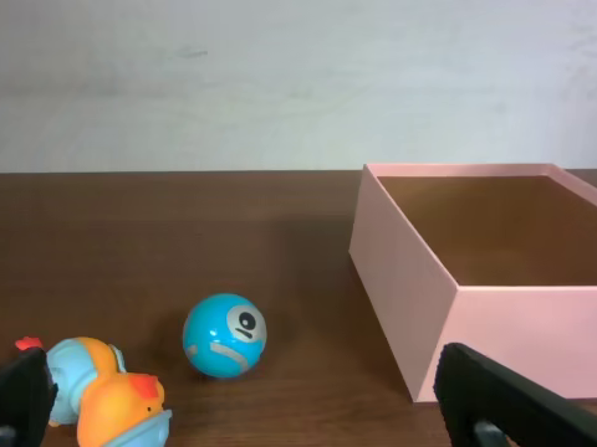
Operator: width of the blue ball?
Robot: 5.6 cm.
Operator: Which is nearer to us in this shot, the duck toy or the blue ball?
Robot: The duck toy.
